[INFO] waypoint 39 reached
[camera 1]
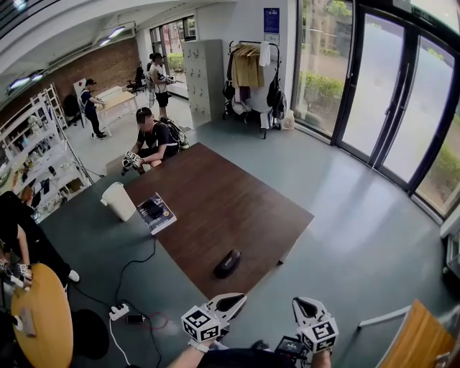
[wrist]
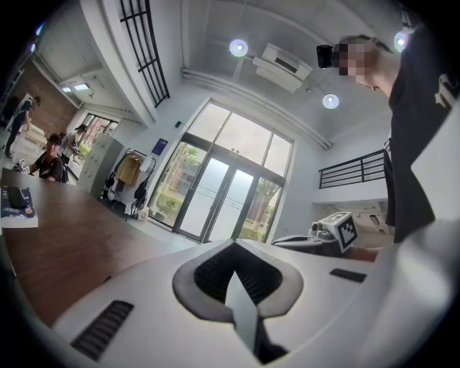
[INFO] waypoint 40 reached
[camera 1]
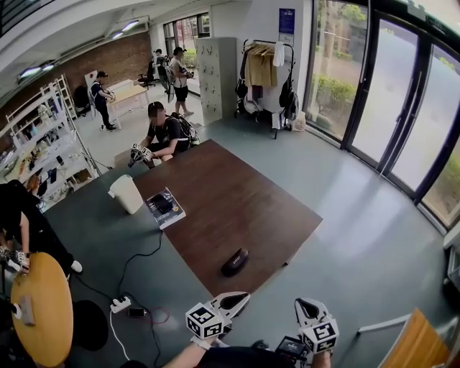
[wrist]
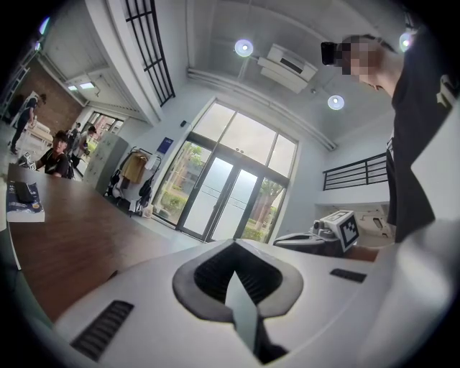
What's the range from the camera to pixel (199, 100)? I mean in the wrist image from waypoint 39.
301cm
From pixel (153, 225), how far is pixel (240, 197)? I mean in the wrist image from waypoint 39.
246cm
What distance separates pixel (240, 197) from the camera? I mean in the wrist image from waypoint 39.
307cm
